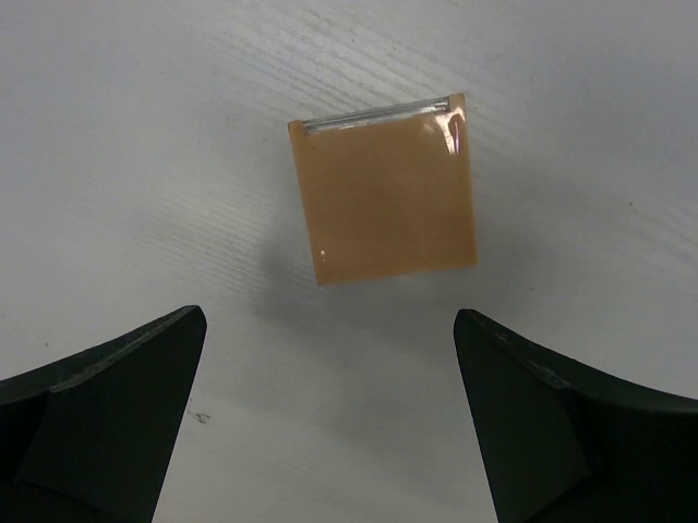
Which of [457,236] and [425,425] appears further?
[425,425]

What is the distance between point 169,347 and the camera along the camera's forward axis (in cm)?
12.2

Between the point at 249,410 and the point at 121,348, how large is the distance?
11.8 centimetres

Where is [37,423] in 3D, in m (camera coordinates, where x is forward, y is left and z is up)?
(0.071, 0.051, -0.026)

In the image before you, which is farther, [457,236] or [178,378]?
[457,236]

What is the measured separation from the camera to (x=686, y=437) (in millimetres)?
49

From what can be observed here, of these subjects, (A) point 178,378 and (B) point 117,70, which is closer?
(A) point 178,378

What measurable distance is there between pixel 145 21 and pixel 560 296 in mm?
203

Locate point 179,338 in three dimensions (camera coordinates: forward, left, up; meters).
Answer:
(0.130, 0.050, -0.021)

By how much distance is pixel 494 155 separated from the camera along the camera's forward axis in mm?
169

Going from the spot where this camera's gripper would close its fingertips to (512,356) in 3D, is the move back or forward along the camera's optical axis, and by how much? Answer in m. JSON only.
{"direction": "back", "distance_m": 0.050}

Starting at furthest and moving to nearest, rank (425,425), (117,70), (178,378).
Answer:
(425,425), (117,70), (178,378)

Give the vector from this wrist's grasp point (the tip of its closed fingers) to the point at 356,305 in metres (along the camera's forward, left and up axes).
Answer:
(0.041, -0.011, 0.001)

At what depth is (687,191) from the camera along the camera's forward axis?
16.8 cm

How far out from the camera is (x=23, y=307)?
202mm

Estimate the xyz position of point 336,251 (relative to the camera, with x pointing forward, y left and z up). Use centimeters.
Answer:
(17.6, 0.3, 0.7)

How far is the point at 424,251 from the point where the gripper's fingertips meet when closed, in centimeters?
5.1

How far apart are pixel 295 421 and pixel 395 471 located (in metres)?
0.06

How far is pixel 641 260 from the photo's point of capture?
177mm

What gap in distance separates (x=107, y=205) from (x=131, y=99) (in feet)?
0.15

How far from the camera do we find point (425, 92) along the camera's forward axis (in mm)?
164

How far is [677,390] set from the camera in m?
0.19

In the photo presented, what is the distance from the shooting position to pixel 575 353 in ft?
0.62

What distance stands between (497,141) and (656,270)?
0.09 m

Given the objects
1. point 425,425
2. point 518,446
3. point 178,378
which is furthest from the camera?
point 425,425

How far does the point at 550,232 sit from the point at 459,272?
4.0 cm

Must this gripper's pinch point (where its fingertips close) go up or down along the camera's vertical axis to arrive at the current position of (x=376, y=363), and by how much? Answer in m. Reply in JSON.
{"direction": "down", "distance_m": 0.027}
